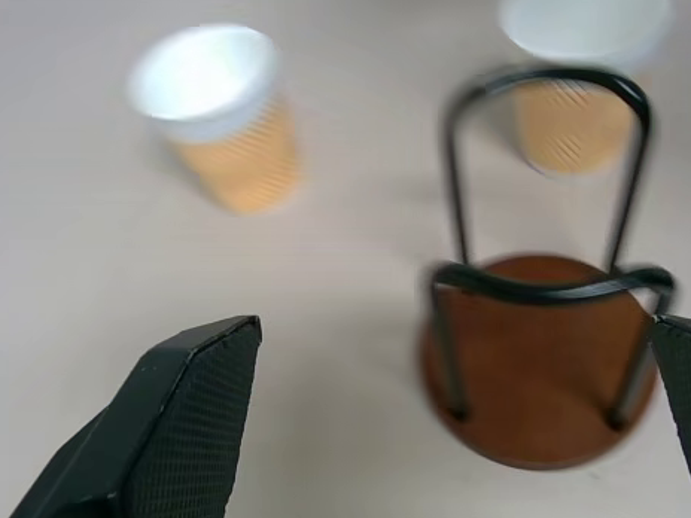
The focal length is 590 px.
For this image, determine the depth of the spot at pixel (230,112). (Unit: inches) A rough figure will do.
12
How far back from the lens is the spot at pixel (240,49), in inches? A rough figure will do.
13
Which of these is closer to the viewer: the spot at pixel (468,390) or the spot at pixel (170,416)?
spot at pixel (170,416)
Find the depth of the spot at pixel (289,198). (Unit: inches) A rough figure will do.
14
The spot at pixel (224,116) — depth, in inches? A rough figure will do.
12
Where along the depth axis is the spot at pixel (600,165), counting from the camera, in inches? A rough figure will do.
13
Kindly provide the distance between the spot at pixel (170,416) and the spot at pixel (289,198). (Unit: inches) A rough figure will do.
12
